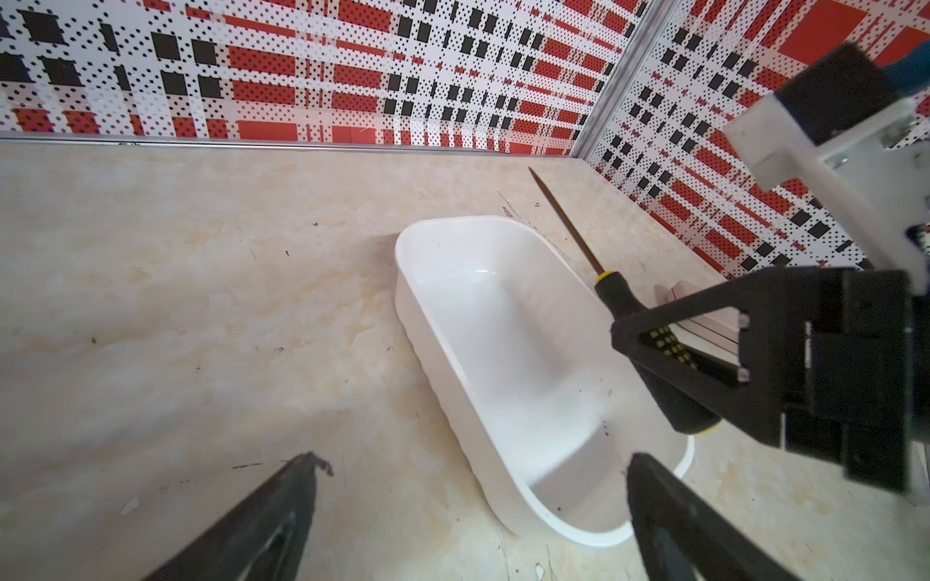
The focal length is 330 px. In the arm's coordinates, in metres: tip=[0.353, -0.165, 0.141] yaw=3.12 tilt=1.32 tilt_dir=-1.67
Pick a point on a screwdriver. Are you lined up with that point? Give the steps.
Screwdriver: pixel (689, 416)
Where the gripper would land, going straight down: (399, 572)
Gap right in the picture ≈ 0.118 m
Gap up in the picture ≈ 0.043 m
Picture right, in the arm's axes = (cos(yaw), sin(yaw)) = (cos(3.12), sin(3.12)) = (-1.000, 0.022)
Picture up, in the arm's axes = (-sin(yaw), cos(yaw)) = (-0.022, -1.000)
Move = gap right × picture right + gap up × picture up = 0.118 × (-1.000, 0.022) + 0.043 × (-0.022, -1.000) = (-0.119, -0.040) m
New position = tip + move = (0.353, -0.165) + (-0.119, -0.040) = (0.234, -0.205) m
Length of the move = √((-0.119)² + (-0.040)²) = 0.126 m
Lined up (within 0.02 m)? 0.126 ≥ 0.02, so no
